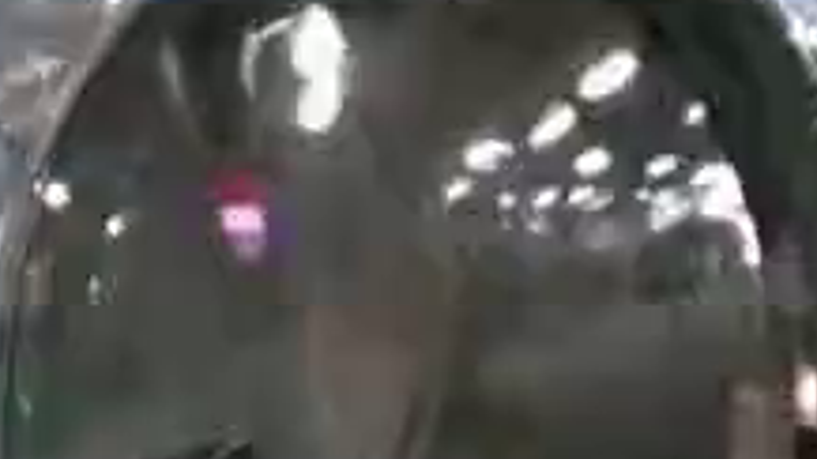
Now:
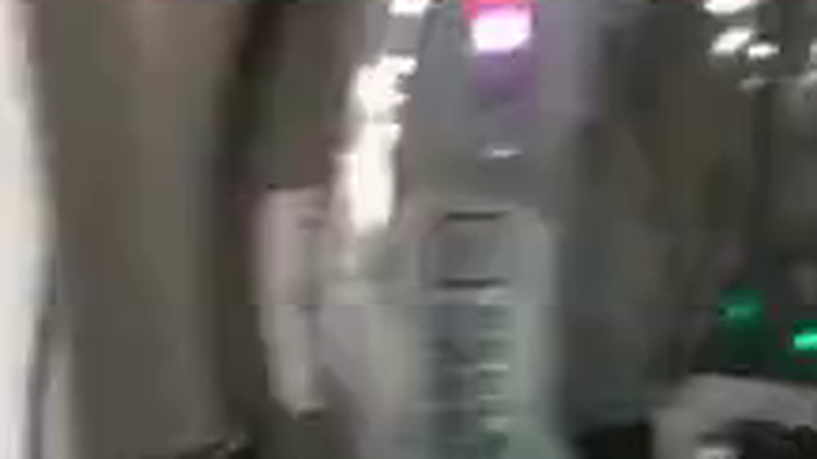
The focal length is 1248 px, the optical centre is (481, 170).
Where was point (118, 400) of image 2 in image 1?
out of view
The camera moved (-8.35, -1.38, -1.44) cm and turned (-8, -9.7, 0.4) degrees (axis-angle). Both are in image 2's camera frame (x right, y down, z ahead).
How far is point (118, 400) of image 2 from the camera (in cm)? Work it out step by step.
In image 1: out of view, so can't triangulate
Estimated depth ~ 44.6 cm
